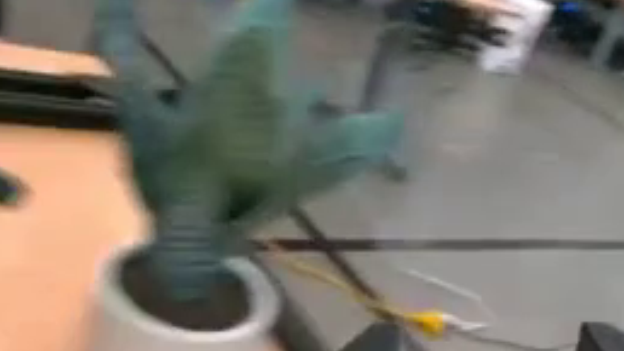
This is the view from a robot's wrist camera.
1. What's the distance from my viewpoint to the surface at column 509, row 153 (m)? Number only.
3.90
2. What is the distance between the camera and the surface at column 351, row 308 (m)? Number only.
2.16
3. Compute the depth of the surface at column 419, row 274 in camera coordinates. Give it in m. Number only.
2.47
